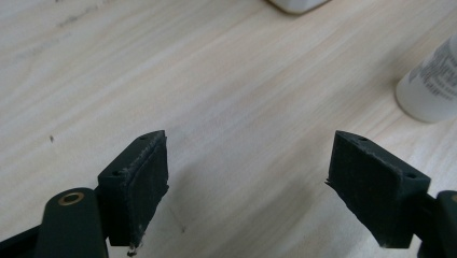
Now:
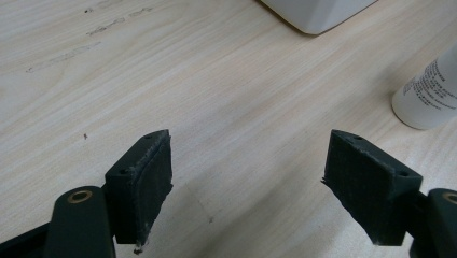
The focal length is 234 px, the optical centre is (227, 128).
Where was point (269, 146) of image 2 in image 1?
[252, 146]
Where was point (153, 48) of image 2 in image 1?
[127, 39]
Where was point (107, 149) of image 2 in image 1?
[74, 153]
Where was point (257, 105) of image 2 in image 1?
[239, 99]
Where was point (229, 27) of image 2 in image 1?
[211, 11]
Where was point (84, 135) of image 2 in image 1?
[50, 138]
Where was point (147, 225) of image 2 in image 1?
on the gripper
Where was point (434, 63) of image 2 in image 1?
[447, 45]
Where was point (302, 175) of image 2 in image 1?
[287, 178]
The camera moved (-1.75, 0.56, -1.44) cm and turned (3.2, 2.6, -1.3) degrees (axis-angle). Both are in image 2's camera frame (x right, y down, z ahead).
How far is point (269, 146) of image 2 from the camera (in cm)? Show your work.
In image 1: (252, 146)
Lens distortion: small
Corrected for the turn = (252, 146) rotated by (-3.2, -2.6, 1.3) degrees = (241, 160)
Disparity in x = 241 − 269 = -28 px
Pixels from centre = 241 − 227 = 14 px
Depth = (focal length × move right − pixels from centre × move ahead) ÷ disparity = (234 × (-1.75) − 14 × (-1.44)) ÷ (-28) = (-409.5 − (-20.16)) ÷ (-28) = -389.34 ÷ (-28) = 13.9 cm
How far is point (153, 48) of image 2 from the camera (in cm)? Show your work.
In image 1: (127, 39)
Lens distortion: small
Corrected for the turn = (127, 39) rotated by (-3.2, -2.6, 1.3) degrees = (118, 50)
Disparity in x = 118 − 153 = -35 px
Pixels from centre = 118 − 227 = -109 px
Depth = (focal length × move right − pixels from centre × move ahead) ÷ disparity = (234 × (-1.75) − (-109) × (-1.44)) ÷ (-35) = (-409.5 − 156.96) ÷ (-35) = -566.46 ÷ (-35) = 16.2 cm
